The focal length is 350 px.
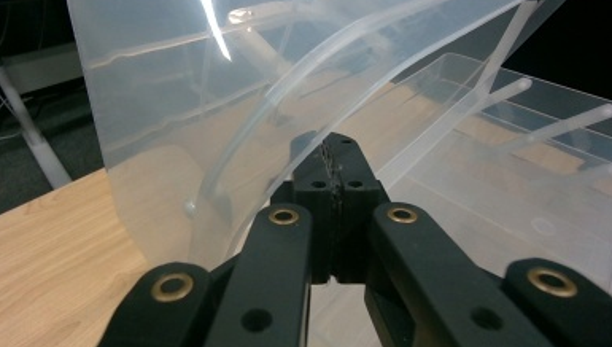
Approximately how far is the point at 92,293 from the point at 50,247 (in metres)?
0.085

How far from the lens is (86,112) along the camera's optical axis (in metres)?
1.708

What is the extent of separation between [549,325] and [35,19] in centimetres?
199.8

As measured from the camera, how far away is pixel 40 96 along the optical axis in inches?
69.67

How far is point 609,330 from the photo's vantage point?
5.1 centimetres

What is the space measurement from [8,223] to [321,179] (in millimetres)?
439

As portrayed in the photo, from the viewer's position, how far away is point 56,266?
336mm

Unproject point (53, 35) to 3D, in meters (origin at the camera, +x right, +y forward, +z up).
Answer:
(-1.168, 1.534, 0.635)

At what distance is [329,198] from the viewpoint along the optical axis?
0.088 m

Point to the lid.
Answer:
(180, 94)

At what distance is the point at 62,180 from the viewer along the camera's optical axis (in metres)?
1.296

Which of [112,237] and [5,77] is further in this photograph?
[5,77]

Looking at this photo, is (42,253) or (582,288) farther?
(42,253)

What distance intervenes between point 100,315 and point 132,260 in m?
0.059

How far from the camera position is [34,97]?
1.760 m

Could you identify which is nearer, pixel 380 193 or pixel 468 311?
pixel 468 311

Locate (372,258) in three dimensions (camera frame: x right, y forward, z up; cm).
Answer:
(1.6, 8.4, -2.0)

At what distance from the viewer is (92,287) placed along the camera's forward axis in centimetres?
32.2
